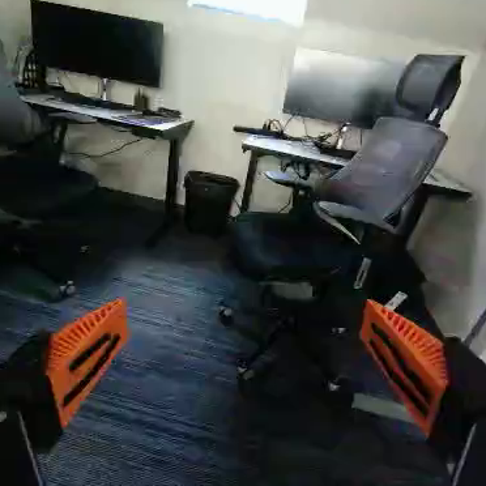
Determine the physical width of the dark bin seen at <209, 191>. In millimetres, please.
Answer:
Roughly 323 mm.
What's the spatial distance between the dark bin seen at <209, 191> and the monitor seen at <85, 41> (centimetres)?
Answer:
Around 118.9 cm, point to point.
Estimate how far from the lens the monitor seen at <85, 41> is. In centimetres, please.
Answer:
I'd say 190.4 cm.
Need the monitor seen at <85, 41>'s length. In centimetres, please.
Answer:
I'd say 80.4 cm.
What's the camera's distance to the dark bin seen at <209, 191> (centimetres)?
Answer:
The depth is 214.4 cm.
